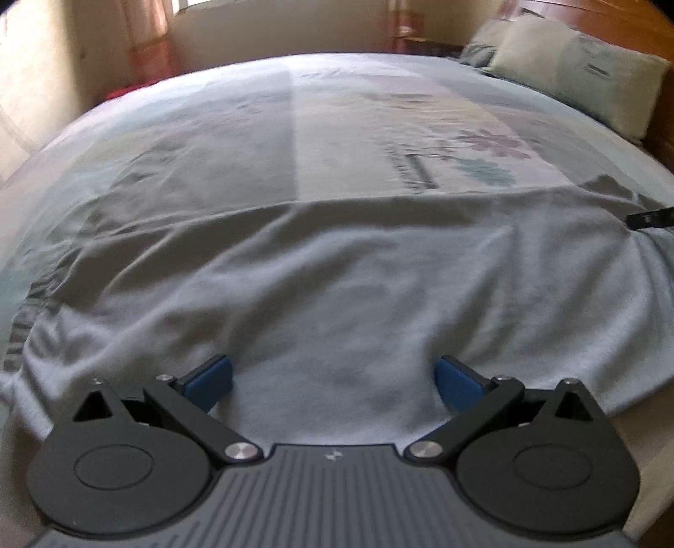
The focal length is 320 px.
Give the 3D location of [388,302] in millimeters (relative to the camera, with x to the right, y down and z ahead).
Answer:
(29, 9, 171)

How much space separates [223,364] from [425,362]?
9.3 centimetres

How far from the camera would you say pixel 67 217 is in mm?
284

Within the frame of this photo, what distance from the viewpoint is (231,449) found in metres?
0.060

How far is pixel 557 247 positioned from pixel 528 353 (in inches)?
4.24

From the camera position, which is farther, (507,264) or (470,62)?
(470,62)

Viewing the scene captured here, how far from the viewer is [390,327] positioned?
16.0 centimetres

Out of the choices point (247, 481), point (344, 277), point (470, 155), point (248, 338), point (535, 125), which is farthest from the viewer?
point (535, 125)

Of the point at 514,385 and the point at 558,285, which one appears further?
the point at 558,285

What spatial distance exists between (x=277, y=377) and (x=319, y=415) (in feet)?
0.093

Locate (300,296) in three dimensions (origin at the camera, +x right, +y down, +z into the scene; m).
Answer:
(-0.019, 0.006, 0.175)

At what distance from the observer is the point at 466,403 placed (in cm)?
10.5

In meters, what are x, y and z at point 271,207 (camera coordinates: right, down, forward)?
(-0.046, -0.057, 0.224)

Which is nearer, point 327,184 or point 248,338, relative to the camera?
point 248,338

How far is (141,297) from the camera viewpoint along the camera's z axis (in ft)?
0.599

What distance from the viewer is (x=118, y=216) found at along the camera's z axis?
266 mm

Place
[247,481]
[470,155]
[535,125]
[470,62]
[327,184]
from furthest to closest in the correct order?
[470,62] > [535,125] > [470,155] > [327,184] > [247,481]

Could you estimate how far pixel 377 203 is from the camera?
0.224 meters

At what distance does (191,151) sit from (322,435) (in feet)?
1.248

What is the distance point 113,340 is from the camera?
0.159 m

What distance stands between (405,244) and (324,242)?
0.052 m

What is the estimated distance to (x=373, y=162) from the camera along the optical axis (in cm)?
29.7

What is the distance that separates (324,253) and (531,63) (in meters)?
1.085
